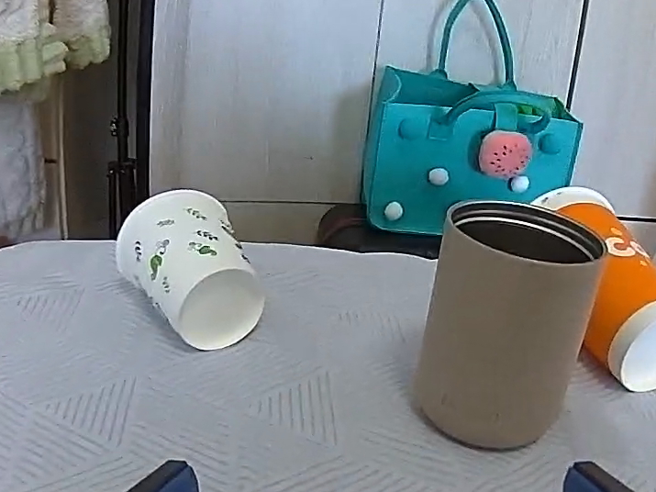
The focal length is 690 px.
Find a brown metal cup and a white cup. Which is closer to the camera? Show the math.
Brown metal cup: at (515, 285), depth ≈ 28.4 cm
White cup: at (179, 251), depth ≈ 35.9 cm
Compare the depths: 28.4 < 35.9
Closer to the camera: brown metal cup
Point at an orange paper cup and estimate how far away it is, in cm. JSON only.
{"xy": [642, 335], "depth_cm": 36.7}
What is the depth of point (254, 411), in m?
0.330
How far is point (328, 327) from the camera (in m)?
0.408
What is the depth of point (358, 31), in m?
1.004
